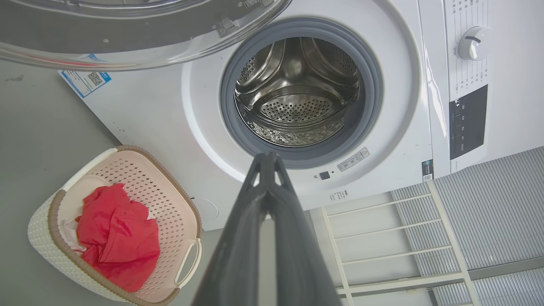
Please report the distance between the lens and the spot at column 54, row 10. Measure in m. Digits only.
0.20
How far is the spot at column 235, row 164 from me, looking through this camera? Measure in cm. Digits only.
56
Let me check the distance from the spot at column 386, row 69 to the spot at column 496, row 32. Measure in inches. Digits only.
7
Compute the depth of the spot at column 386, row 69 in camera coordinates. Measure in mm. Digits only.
398
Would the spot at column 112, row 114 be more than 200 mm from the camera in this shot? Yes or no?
Yes.
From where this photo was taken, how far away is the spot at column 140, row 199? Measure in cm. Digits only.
54
